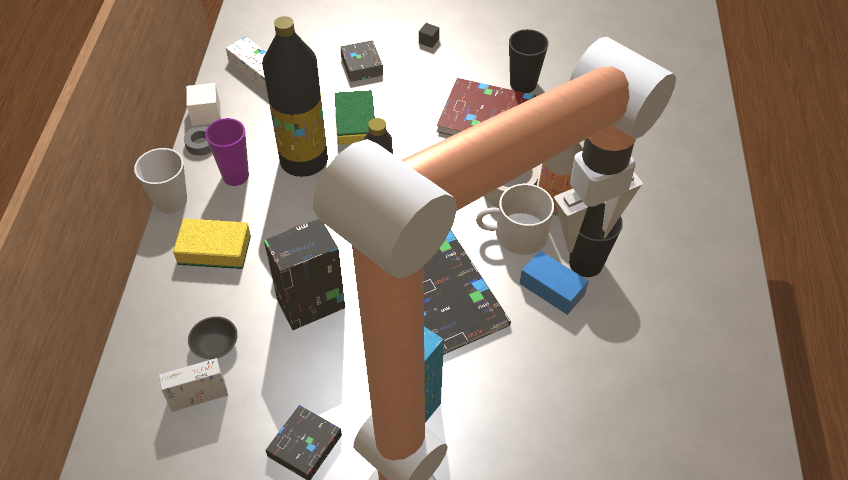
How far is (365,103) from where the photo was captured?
1681 mm

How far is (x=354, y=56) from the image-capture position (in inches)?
69.42

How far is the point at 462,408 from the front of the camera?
4.380ft

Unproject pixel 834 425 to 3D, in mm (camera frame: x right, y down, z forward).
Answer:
(992, 448, 2168)

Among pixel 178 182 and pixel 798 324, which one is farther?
pixel 798 324

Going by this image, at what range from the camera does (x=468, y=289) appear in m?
1.448

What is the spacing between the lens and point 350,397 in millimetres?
1345

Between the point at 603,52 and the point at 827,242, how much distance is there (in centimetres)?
183.0

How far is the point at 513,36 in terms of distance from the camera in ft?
5.548

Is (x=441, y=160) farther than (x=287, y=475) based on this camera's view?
No

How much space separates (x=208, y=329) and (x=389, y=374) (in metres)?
0.601

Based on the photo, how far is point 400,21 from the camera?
1873 mm

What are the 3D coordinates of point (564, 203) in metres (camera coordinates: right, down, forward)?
(0.174, -0.045, 1.110)

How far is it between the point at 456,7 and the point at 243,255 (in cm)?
76.1

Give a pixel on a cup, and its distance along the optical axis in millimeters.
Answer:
(593, 250), 1408 millimeters

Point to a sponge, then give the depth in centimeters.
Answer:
(353,115), 166.2 centimeters

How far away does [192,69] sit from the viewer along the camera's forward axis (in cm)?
216.4

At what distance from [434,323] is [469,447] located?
208 mm

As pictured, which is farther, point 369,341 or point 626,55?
point 626,55
